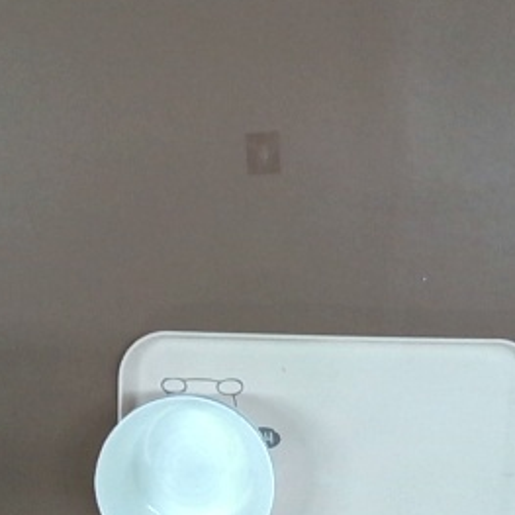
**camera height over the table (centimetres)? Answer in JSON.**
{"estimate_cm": 55.0}

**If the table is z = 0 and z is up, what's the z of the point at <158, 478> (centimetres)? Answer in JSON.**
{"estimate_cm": 1.7}

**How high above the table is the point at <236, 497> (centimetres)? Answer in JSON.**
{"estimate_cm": 2.2}

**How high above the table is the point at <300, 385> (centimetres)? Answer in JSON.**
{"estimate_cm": 0.0}

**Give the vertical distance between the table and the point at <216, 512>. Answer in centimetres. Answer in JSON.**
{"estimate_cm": 2.0}

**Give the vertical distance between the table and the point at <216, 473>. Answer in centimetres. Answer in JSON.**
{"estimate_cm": 1.8}

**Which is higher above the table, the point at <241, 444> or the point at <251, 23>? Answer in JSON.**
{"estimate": "point at <241, 444>"}

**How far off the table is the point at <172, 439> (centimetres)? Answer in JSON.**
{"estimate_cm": 1.9}

